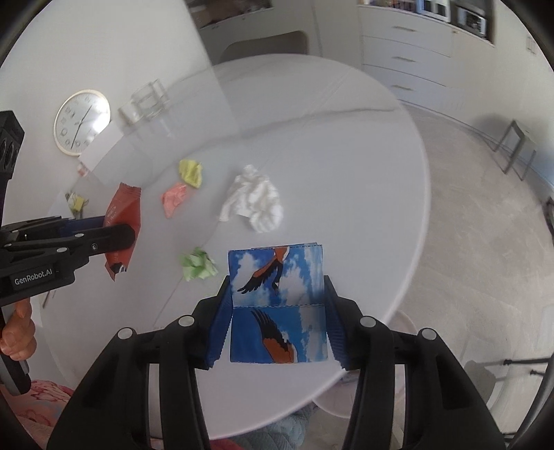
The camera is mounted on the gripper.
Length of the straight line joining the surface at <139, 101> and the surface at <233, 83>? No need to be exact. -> About 329mm
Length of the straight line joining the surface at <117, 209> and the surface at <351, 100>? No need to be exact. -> About 448mm
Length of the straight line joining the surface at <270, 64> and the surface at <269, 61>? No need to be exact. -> About 65mm
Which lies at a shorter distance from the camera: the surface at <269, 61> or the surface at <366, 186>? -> The surface at <366, 186>
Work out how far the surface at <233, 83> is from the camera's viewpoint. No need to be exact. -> About 547mm
